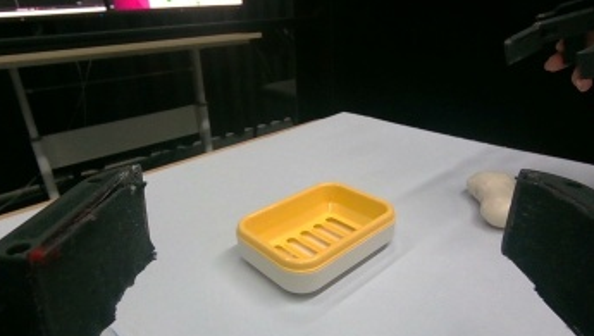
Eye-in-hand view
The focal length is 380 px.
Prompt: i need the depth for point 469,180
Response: 42.5 cm

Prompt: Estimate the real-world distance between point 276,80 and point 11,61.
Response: 162.8 cm

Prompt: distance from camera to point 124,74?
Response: 189.5 cm

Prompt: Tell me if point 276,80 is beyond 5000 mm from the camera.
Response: no

